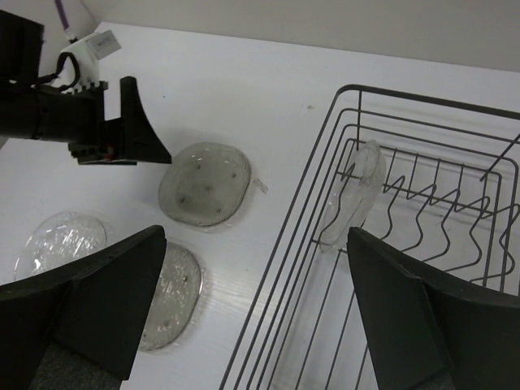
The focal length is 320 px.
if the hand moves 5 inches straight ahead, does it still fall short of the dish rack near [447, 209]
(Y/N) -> Y.
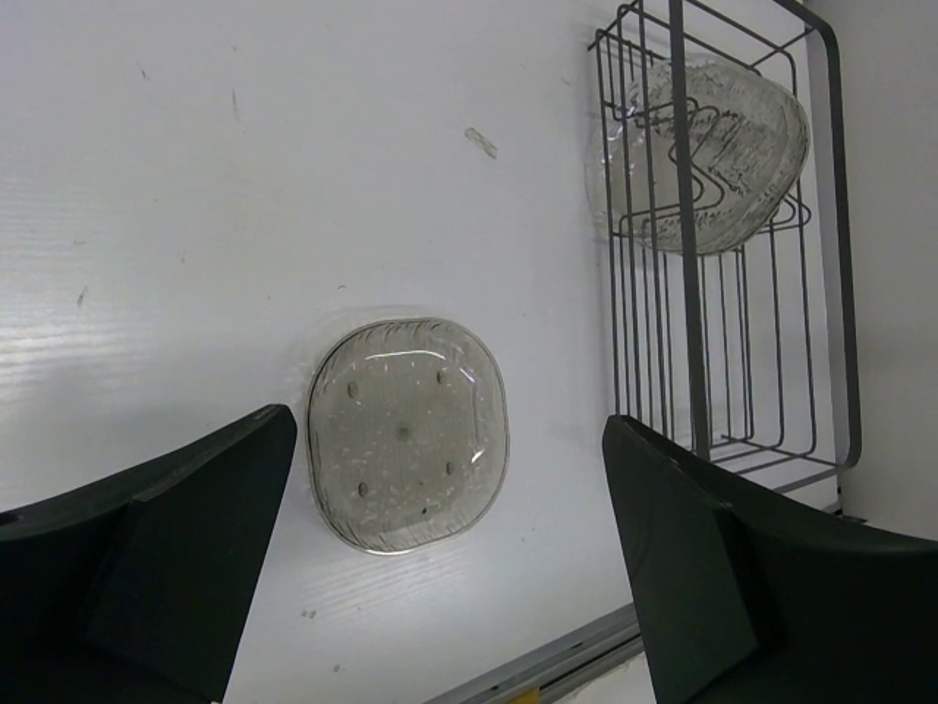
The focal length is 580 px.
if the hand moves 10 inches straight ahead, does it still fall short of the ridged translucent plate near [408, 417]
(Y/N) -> N.
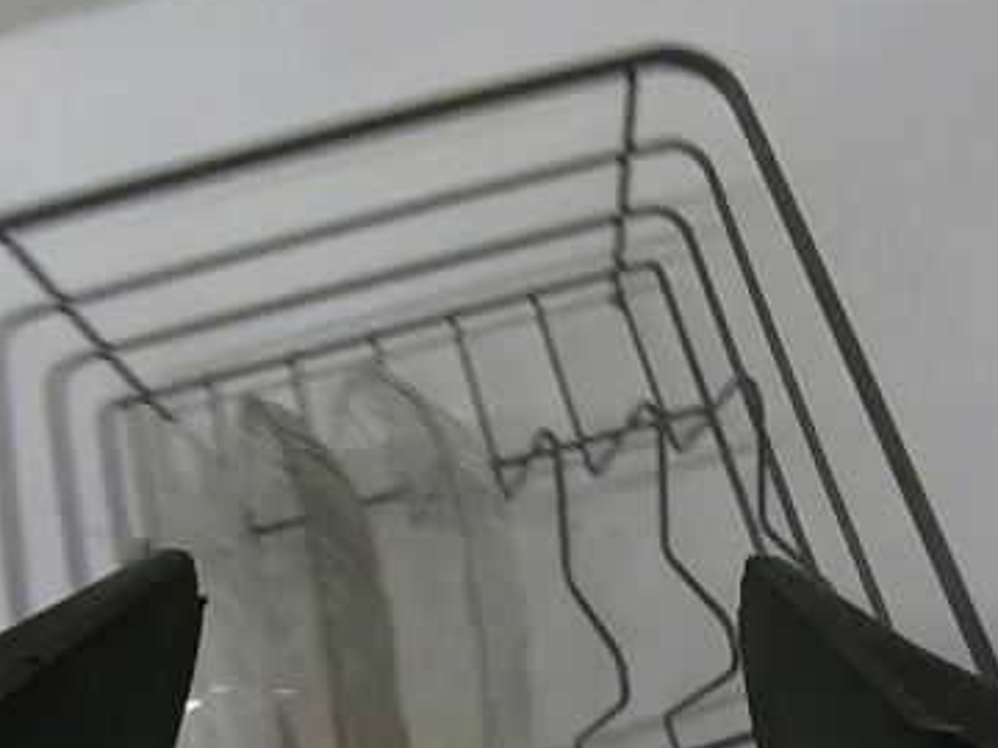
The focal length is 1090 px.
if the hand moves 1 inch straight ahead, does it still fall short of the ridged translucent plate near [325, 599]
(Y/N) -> Y.
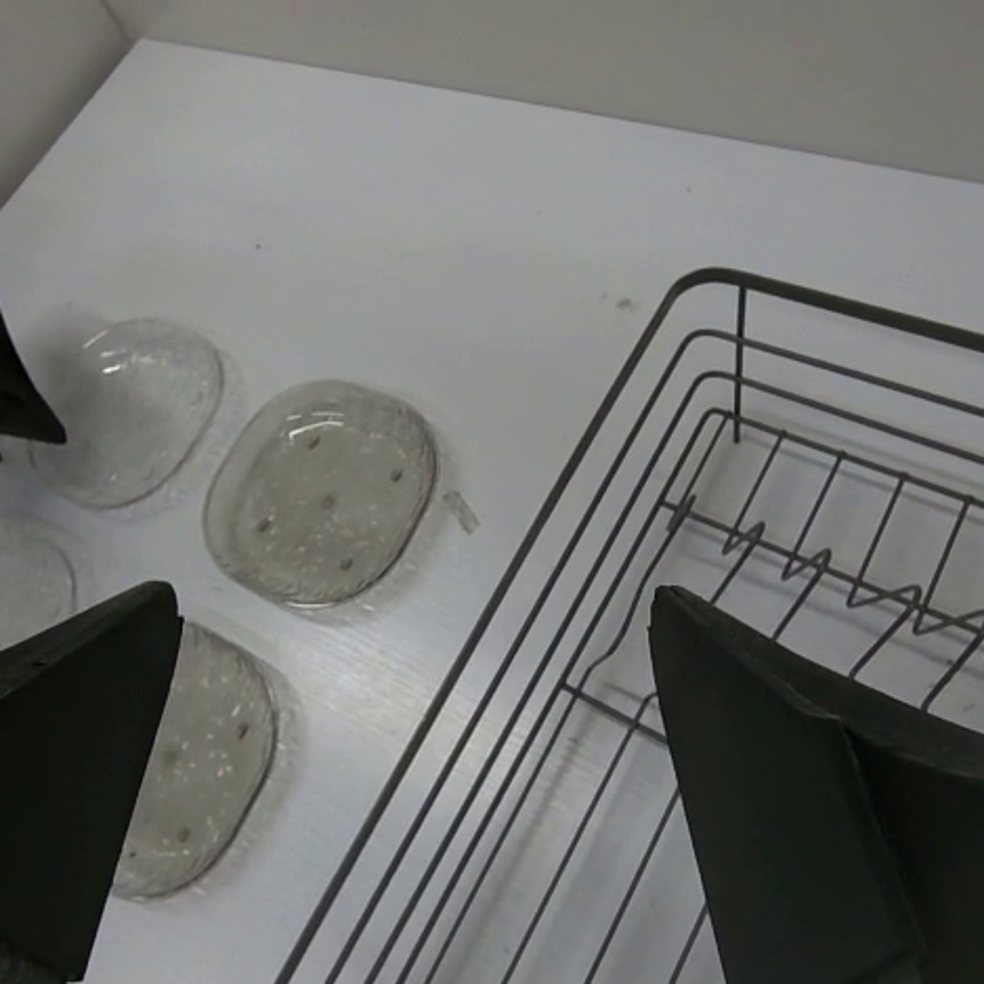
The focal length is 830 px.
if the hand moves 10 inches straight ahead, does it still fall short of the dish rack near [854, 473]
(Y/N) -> N.
